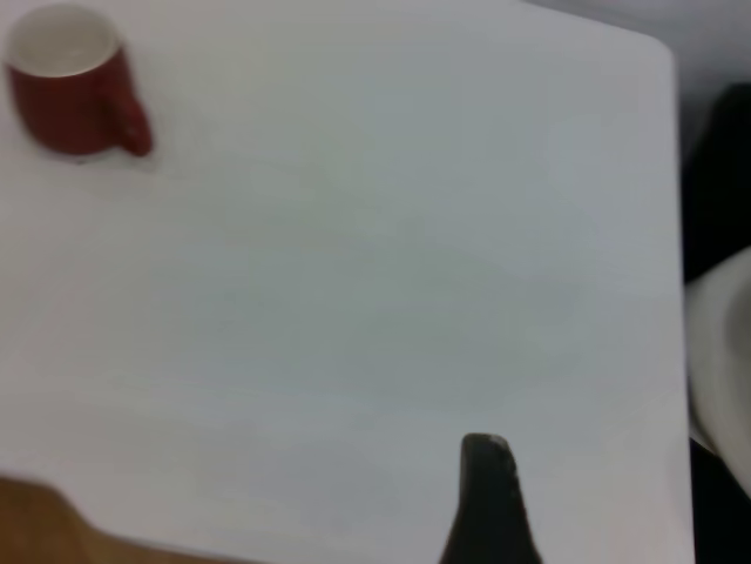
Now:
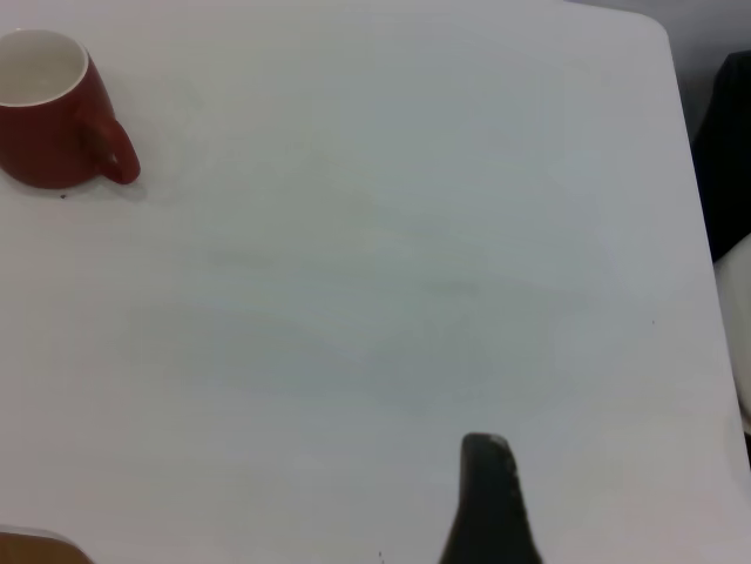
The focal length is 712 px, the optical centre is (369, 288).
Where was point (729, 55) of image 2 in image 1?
[730, 84]
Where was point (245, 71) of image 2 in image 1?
[263, 57]
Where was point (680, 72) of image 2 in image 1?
[682, 94]
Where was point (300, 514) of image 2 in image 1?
[273, 477]
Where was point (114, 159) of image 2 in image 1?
[131, 132]
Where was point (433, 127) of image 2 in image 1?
[435, 128]
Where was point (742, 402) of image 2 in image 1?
[694, 413]
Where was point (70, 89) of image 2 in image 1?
[97, 65]
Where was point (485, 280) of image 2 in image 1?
[467, 279]
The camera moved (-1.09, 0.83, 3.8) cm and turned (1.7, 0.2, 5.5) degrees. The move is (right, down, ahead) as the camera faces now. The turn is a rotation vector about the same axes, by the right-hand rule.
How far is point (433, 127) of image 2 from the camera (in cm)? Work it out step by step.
Same point in image 1: (435, 128)
Lens distortion: small
Without the rotation = (435, 128) rotated by (-1.7, -0.2, -5.5) degrees = (418, 145)
Shift in y = 145 - 127 = 18 px
Pixels from centre = 145 - 288 = -143 px
Depth = (focal length * move down - pixels from centre * move ahead) / shift = (712 * 0.83 - (-143) * 3.8) / 18 = (590.96 - (-543.4)) / 18 = 1134.36 / 18 = 63.0 cm
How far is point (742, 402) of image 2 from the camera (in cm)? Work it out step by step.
Same point in image 1: (694, 413)
Lens distortion: small
Without the rotation = (694, 413) rotated by (-1.7, -0.2, -5.5) degrees = (704, 403)
Shift in x = 704 - 742 = -38 px
Pixels from centre = 704 - 369 = 335 px
Depth = (focal length * move right - pixels from centre * move ahead) / shift = (712 * (-1.09) - 335 * 3.8) / (-38) = (-776.08 - 1273) / (-38) = -2049.08 / (-38) = 53.9 cm
